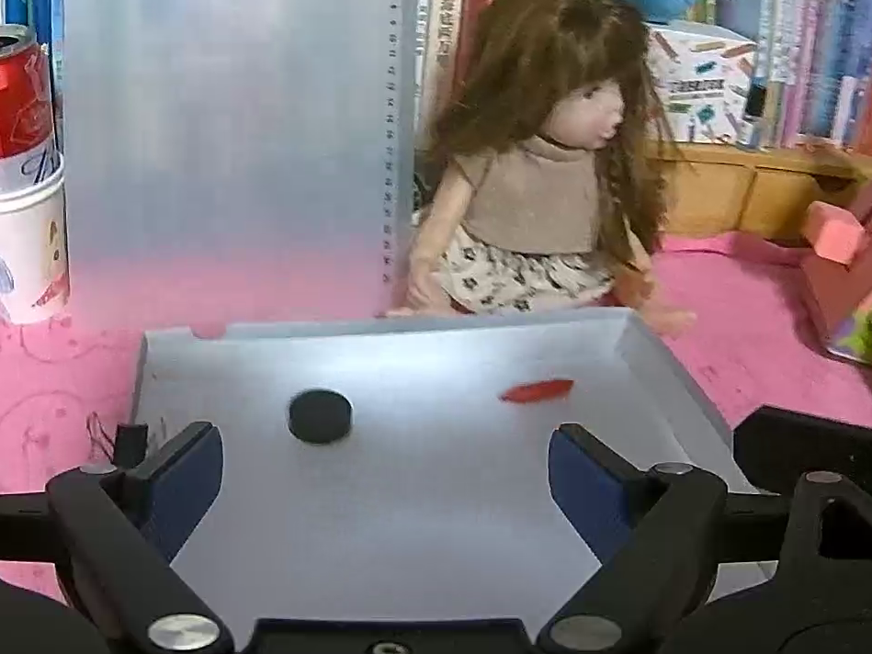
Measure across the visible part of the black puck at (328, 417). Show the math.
True size ~ 3.3 cm
Edge pixels: (288, 417), (351, 417)
Apparent size = 351 - 288 = 63 px
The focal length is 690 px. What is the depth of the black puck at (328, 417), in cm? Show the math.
Distance = focal length * true size / apparent size = 690 * 3.3 / 63 = 36.1 cm
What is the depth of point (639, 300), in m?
0.452
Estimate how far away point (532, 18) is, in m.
0.374
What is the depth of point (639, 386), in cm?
39.8
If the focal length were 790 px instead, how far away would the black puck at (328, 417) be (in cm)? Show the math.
Distance = focal length * true size / apparent size = 790 * 3.3 / 63 = 41.4 cm
